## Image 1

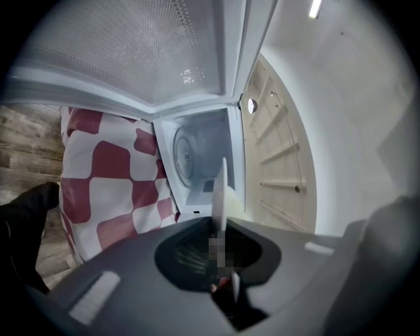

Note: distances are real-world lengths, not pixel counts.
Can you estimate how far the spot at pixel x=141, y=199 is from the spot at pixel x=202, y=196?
approx. 22.6cm

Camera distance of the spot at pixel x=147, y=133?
approx. 25.1cm

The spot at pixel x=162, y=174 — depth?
approx. 30.7cm

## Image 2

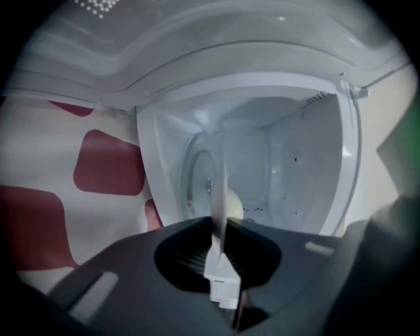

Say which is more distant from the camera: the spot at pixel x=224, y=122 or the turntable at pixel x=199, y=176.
the spot at pixel x=224, y=122

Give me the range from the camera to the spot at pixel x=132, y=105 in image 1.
approx. 14.1cm

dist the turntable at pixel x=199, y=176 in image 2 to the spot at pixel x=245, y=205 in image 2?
approx. 26.5cm

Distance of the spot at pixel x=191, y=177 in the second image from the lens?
approx. 16.5cm

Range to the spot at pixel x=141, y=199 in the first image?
approx. 21.0cm

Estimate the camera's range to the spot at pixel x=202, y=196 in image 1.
approx. 38.5cm

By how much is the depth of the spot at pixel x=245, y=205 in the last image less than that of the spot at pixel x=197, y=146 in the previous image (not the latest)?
16.8cm

